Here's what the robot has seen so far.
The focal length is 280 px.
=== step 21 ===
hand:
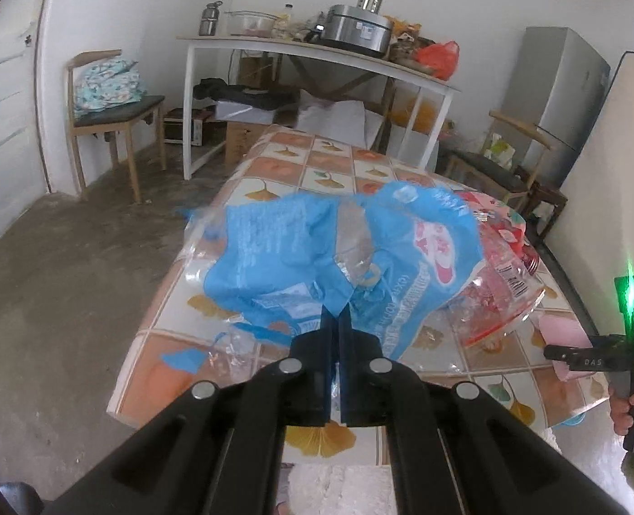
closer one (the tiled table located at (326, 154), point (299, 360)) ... point (299, 360)
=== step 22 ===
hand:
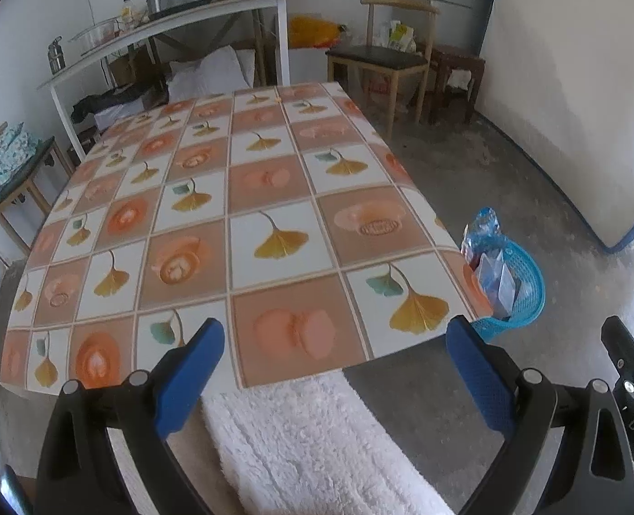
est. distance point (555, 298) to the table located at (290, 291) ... 38 inches
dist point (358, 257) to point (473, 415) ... 24 inches
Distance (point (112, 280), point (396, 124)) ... 59 inches
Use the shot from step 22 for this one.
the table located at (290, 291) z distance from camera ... 9 inches
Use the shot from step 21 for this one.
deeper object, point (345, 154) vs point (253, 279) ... point (345, 154)
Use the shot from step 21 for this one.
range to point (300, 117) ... 51 inches
